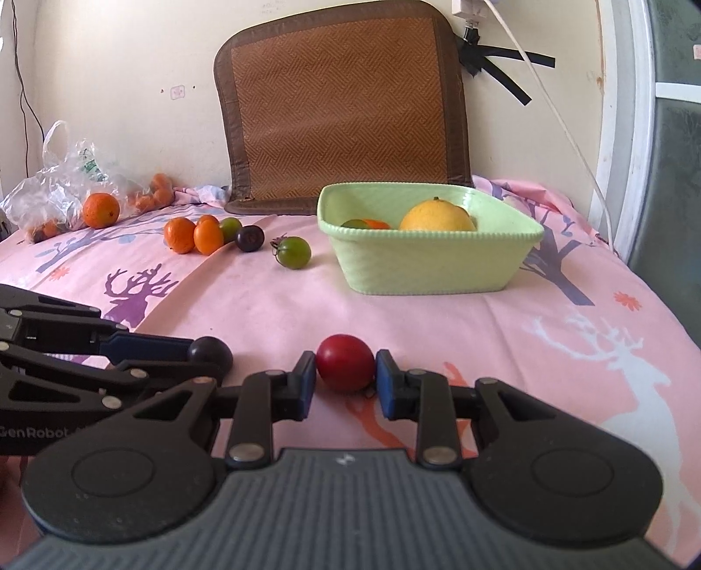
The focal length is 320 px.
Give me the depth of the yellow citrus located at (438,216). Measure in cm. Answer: Roughly 22.6 centimeters
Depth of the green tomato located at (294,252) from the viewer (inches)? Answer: Roughly 10.7 inches
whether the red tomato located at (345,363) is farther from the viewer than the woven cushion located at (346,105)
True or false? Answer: False
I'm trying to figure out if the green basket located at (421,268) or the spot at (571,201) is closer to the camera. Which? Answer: The green basket located at (421,268)
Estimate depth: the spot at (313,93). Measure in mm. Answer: Roughly 448 millimeters
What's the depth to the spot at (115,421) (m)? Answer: Roughly 0.058 meters
